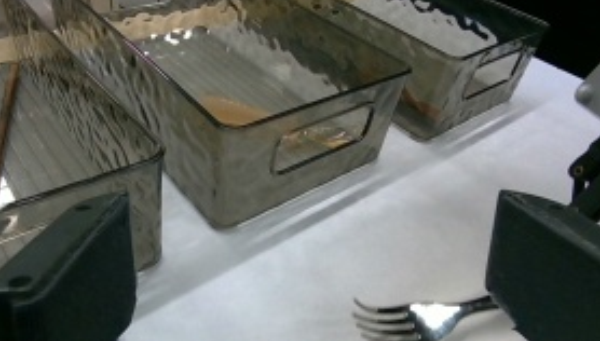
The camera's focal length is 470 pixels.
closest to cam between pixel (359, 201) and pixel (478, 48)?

pixel (359, 201)

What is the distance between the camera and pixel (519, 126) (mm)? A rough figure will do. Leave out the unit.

442

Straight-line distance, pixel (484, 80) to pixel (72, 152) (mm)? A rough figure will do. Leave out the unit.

334

